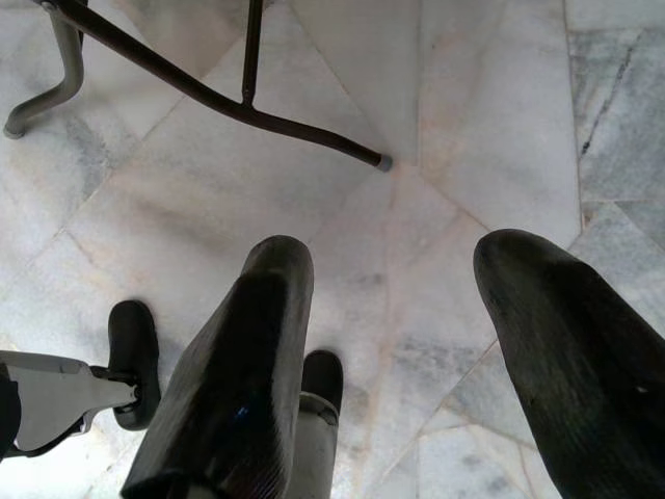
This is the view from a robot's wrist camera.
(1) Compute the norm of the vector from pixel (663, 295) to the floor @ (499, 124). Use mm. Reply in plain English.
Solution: roughly 361 mm
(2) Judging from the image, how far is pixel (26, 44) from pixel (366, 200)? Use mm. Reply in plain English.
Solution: Around 632 mm.
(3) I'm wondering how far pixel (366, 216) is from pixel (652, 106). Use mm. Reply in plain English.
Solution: It's about 491 mm.
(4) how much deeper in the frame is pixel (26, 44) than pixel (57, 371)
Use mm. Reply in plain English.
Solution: Estimated 283 mm.
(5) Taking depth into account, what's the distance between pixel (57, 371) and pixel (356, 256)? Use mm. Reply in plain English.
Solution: Close to 405 mm.
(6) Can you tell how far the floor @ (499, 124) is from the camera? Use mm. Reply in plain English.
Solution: Looks like 671 mm.
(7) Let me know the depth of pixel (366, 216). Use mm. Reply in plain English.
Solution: Somewhere near 659 mm.
